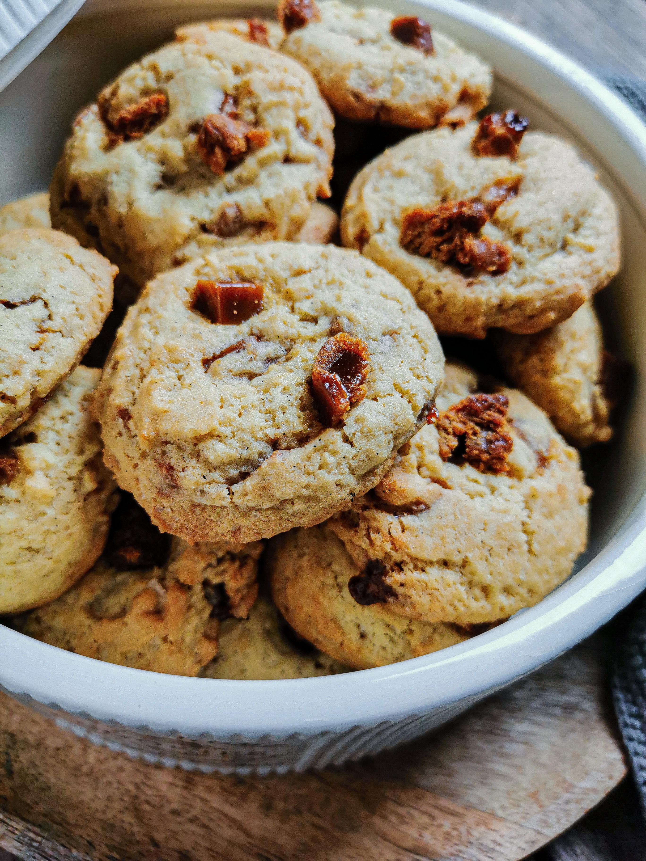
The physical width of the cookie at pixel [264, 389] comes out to 68 mm.
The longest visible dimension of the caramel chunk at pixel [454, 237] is 25 mm.
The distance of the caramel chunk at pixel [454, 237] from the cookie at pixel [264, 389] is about 58 mm.
